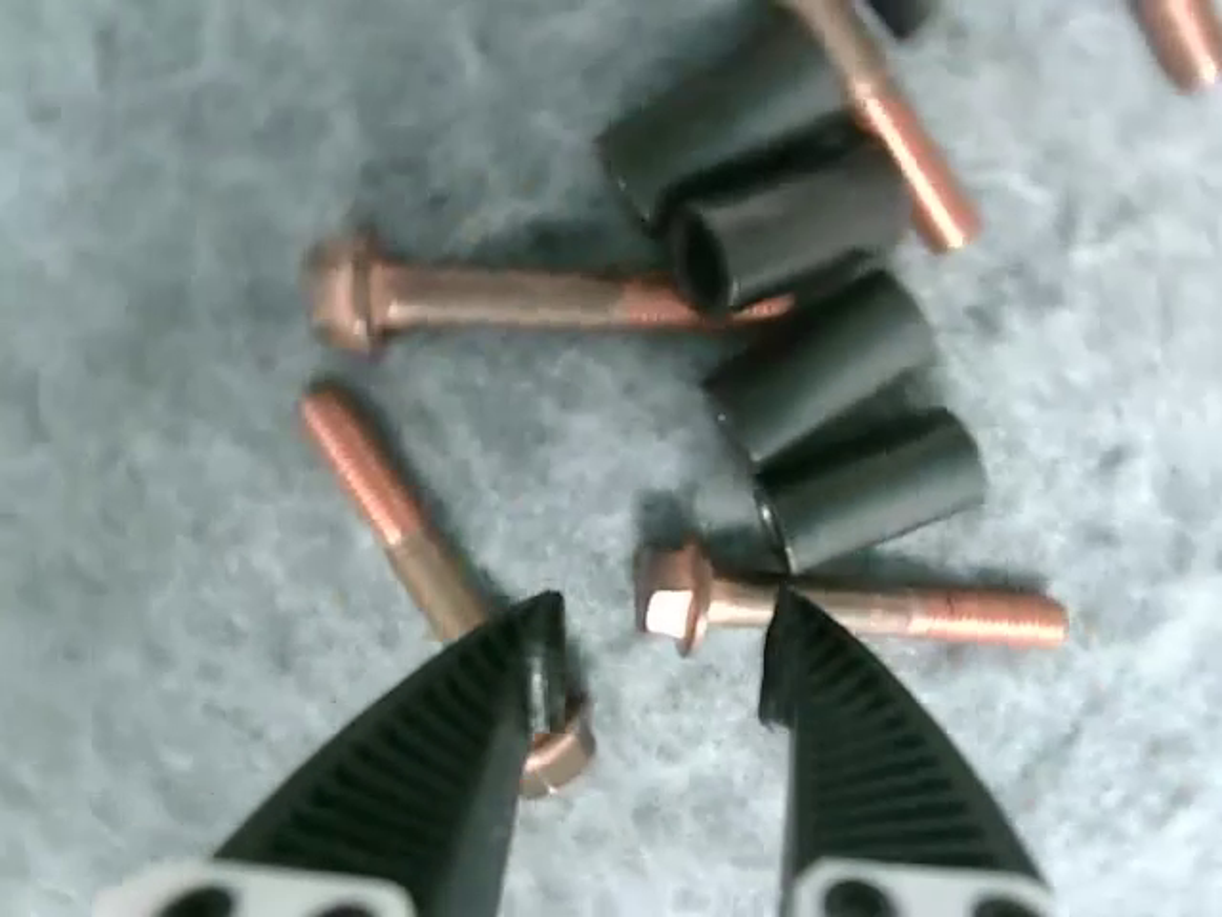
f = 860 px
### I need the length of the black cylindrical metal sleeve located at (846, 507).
3.4 centimetres.

